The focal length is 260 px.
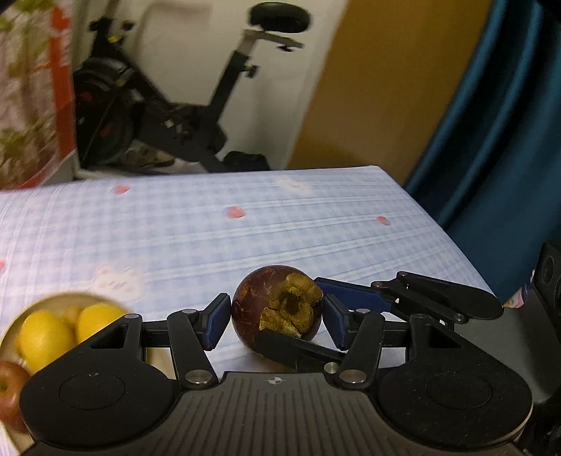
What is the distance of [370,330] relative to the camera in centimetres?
8.3

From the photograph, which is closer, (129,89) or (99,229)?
(99,229)

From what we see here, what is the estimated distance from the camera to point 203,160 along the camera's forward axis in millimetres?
983

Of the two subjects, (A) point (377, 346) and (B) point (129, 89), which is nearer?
(A) point (377, 346)

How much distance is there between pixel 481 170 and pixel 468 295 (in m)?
0.521

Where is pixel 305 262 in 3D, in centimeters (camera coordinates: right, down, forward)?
(3.9, 3.1, 32.7)

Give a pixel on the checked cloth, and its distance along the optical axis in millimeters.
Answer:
(245, 239), 330 millimeters

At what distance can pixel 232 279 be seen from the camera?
28.4 cm

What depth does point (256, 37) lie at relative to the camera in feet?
2.119

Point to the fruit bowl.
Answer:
[21,316]

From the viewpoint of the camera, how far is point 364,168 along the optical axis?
22.71 inches

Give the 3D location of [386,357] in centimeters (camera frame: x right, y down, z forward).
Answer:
(12.6, 13.5, 25.5)

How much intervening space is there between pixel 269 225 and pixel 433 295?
0.243 m

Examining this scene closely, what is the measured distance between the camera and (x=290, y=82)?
1000 mm

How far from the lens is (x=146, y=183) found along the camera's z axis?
356 mm

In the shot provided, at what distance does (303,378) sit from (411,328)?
0.048 m

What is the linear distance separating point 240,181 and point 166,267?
0.201 meters

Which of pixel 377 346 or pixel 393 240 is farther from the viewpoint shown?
pixel 393 240

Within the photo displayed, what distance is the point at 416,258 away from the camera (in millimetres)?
390
